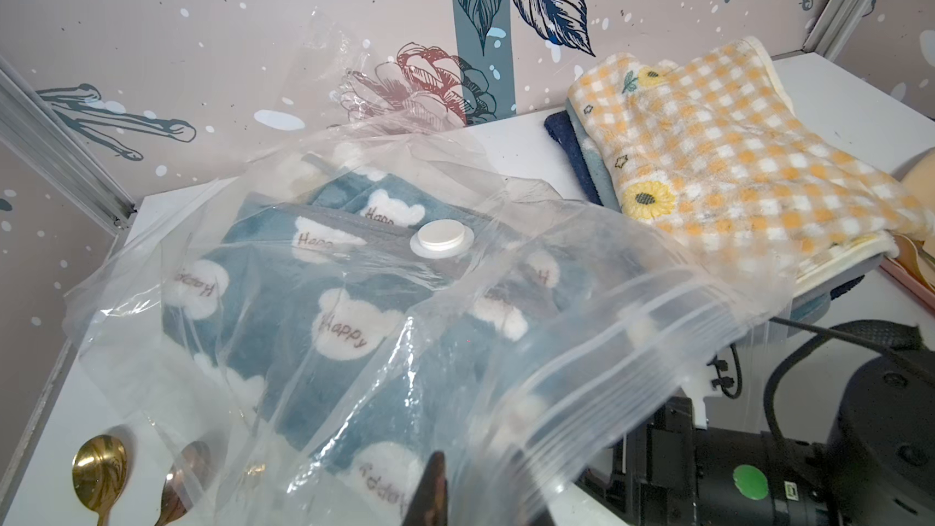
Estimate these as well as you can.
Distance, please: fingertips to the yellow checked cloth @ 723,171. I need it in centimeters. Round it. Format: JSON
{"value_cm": 38}
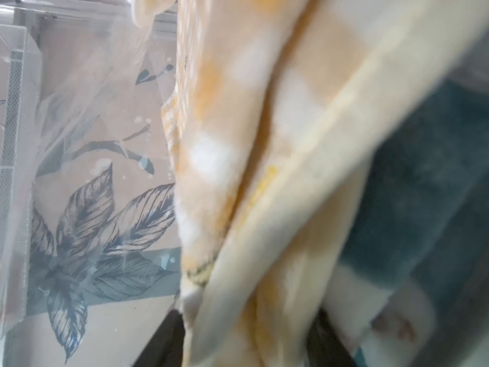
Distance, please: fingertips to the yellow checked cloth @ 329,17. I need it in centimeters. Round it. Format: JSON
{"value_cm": 9}
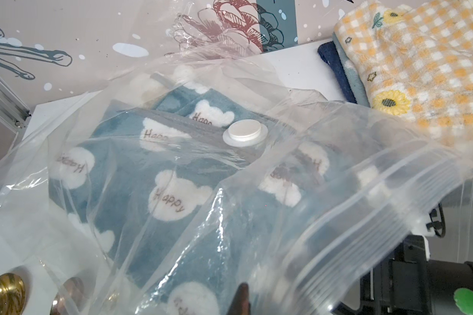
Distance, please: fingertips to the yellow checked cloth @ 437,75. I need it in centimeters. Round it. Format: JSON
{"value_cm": 37}
